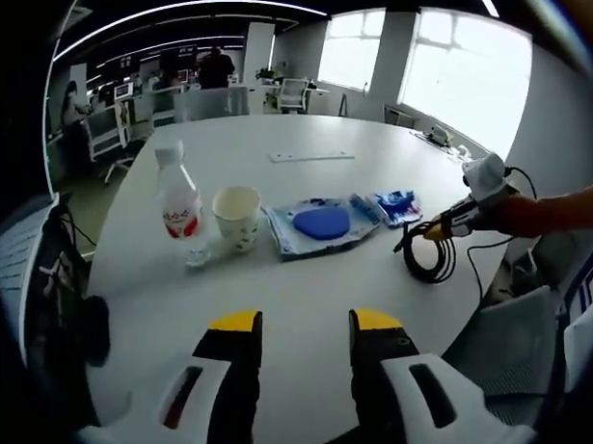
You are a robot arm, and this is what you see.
Operator: If I'm looking through this camera, how far away is the spot at pixel (176,255)?
1: 1.17 meters
2: 0.14 meters
3: 0.57 meters
4: 0.28 meters
Robot: 4: 0.28 meters
Operator: Determine whether the spot at pixel (170,118) is positioned farther from the camera than the spot at pixel (419,295).
1: No
2: Yes
Robot: 2: Yes
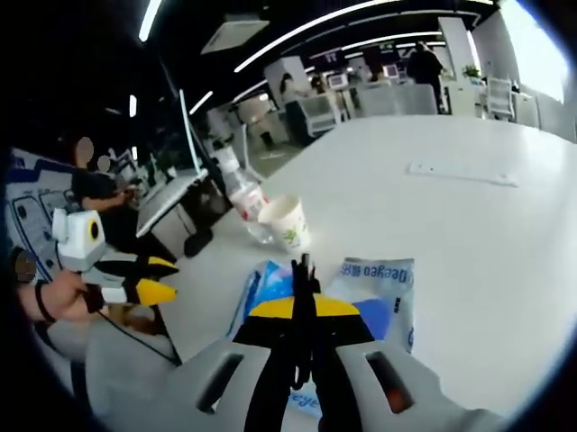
Operator: If I'm looking through this camera, how far away is the spot at pixel (288,149)?
1: 6.98 meters
2: 2.01 meters
3: 3.75 meters
4: 13.01 meters
Robot: 3: 3.75 meters
Operator: Determine whether the spot at pixel (377,167) is positioned farther from the camera than the spot at pixel (424,173).
1: No
2: Yes
Robot: 2: Yes
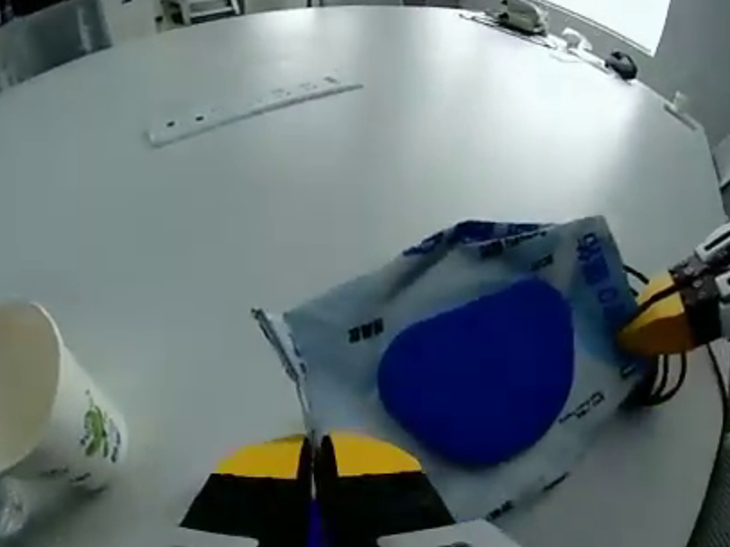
Operator: If I'm looking through this camera, how far away is the spot at pixel (569,440)?
1: 0.15 meters
2: 0.10 meters
Robot: 1: 0.15 meters
Operator: Determine whether the spot at pixel (476,386) is positioned farther from the camera than the spot at pixel (282,226).
1: Yes
2: No
Robot: 2: No
